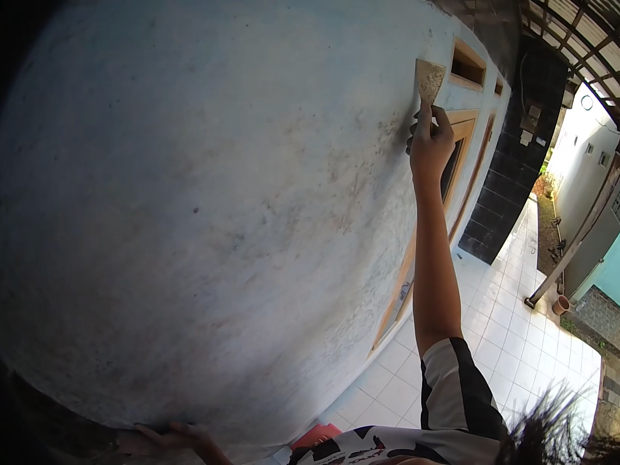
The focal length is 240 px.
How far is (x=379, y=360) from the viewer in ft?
6.27

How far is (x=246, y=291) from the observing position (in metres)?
0.27

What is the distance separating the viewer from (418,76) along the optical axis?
0.28 metres

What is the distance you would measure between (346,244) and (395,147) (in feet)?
0.60

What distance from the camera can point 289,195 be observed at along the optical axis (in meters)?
0.25

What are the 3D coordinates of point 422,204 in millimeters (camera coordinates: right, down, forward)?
(167, -43, 326)

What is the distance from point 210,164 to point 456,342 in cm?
39.6

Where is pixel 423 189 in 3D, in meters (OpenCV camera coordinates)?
(0.164, -0.064, 0.316)

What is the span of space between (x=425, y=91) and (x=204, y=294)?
409 mm

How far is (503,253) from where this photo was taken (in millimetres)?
2844

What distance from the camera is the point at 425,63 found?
266mm

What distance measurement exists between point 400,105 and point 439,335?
36.4cm

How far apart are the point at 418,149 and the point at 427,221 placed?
11.0cm

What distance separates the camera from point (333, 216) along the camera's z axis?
1.079ft

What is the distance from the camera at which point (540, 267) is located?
249.5 centimetres

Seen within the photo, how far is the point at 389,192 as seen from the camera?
0.42 meters

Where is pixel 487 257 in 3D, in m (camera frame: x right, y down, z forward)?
(2.459, 0.347, 2.645)

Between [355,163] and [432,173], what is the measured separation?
0.12m
